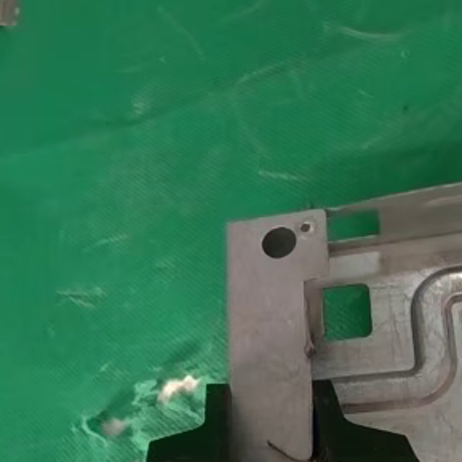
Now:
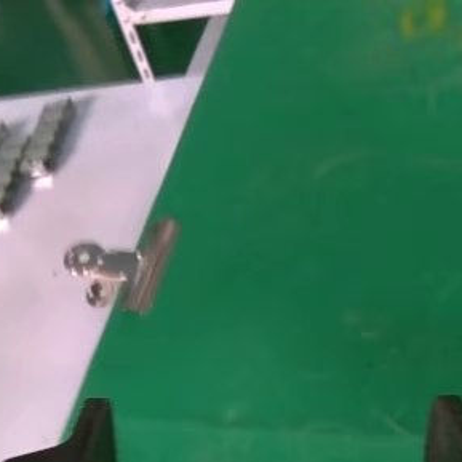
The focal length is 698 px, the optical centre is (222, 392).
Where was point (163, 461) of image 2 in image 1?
[69, 193]
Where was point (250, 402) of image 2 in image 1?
[160, 78]
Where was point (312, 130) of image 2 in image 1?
out of view
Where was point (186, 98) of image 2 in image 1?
out of view
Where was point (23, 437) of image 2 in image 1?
out of view
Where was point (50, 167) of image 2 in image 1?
out of view
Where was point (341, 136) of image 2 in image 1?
out of view
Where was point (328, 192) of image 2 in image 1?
out of view
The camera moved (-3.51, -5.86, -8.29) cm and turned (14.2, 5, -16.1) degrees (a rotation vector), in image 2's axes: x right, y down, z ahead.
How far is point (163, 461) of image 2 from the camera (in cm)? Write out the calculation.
In image 1: (69, 193)
Lens distortion: small
Without the rotation = (69, 193) rotated by (-14.2, -5, 16.1) degrees = (49, 325)
Parallax in y = 325 - 461 = -136 px
Pixels from centre = 325 - 392 = -67 px
Depth = (focal length × move down - pixels from centre × move ahead) / parallax = (698 × (-5.86) - (-67) × (-8.29)) / (-136) = (-4090.28 - 555.43) / (-136) = -4645.71 / (-136) = 34.2 cm
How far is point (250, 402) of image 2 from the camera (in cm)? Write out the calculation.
In image 1: (160, 78)
Lens distortion: small
Without the rotation = (160, 78) rotated by (-14.2, -5, 16.1) degrees = (166, 253)
Parallax in y = 253 - 402 = -149 px
Pixels from centre = 253 - 392 = -139 px
Depth = (focal length × move down - pixels from centre × move ahead) / parallax = (698 × (-5.86) - (-139) × (-8.29)) / (-149) = (-4090.28 - 1152.31) / (-149) = -5242.59 / (-149) = 35.2 cm
